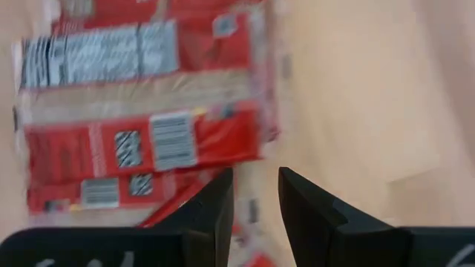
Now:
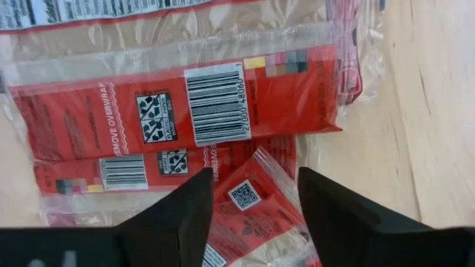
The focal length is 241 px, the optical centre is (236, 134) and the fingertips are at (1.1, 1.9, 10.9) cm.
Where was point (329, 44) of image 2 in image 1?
[250, 98]
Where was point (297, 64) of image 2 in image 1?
[228, 112]
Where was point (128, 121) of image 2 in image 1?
[107, 151]
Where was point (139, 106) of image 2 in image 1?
[116, 140]
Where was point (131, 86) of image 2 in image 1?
[112, 125]
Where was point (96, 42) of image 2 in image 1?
[90, 96]
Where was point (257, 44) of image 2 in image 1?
[201, 99]
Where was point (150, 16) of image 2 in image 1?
[129, 80]
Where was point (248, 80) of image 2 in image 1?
[194, 122]
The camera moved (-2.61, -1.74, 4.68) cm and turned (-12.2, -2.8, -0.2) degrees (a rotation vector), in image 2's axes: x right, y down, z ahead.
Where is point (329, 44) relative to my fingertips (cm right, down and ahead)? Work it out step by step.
Same point in image 1: (250, 98)
Lens distortion: small
Without the rotation = (250, 98) rotated by (12.2, 2.8, 0.2) degrees = (263, 43)
Shift in x = 263 − 329 = -66 px
Pixels from centre = 263 − 236 = 27 px
Depth = (focal length × move right − pixels from centre × move ahead) ÷ shift = (241 × (-2.61) − 27 × 4.68) ÷ (-66) = (-629.01 − 126.36) ÷ (-66) = -755.37 ÷ (-66) = 11.4 cm
Right of the camera = (x − centre x) × depth ÷ focal length = (329 − 236) × 11.4 ÷ 241 = 4.4 cm
Down from the camera = (y − centre y) × depth ÷ focal length = (44 − 134) × 11.4 ÷ 241 = -4.3 cm
From the fingertips = (right, down, depth) − fingertips = (4.4, -4.3, 11.4) − (1.1, 1.9, 10.9) = (3.3, -6.2, 0.5) cm
Would the fingertips close on that exact spot? no
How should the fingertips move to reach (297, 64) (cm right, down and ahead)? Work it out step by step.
Same point in image 1: (228, 112)
Lens distortion: small
Without the rotation = (228, 112) rotated by (12.2, 2.8, 0.2) degrees = (240, 58)
Shift in x = 240 − 297 = -57 px
Pixels from centre = 240 − 236 = 4 px
Depth = (focal length × move right − pixels from centre × move ahead) ÷ shift = (241 × (-2.61) − 4 × 4.68) ÷ (-57) = (-629.01 − 18.72) ÷ (-57) = -647.73 ÷ (-57) = 11.4 cm
Right of the camera = (x − centre x) × depth ÷ focal length = (297 − 236) × 11.4 ÷ 241 = 2.9 cm
Down from the camera = (y − centre y) × depth ÷ focal length = (64 − 134) × 11.4 ÷ 241 = -3.3 cm
From the fingertips = (right, down, depth) − fingertips = (2.9, -3.3, 11.4) − (1.1, 1.9, 10.9) = (1.8, -5.2, 0.5) cm
Would the fingertips close on that exact spot? no
